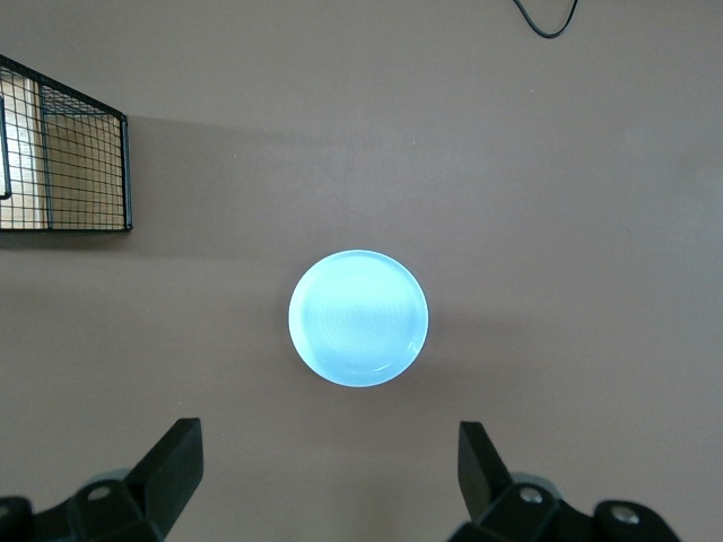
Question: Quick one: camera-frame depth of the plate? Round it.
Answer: Its depth is about 0.60 m.

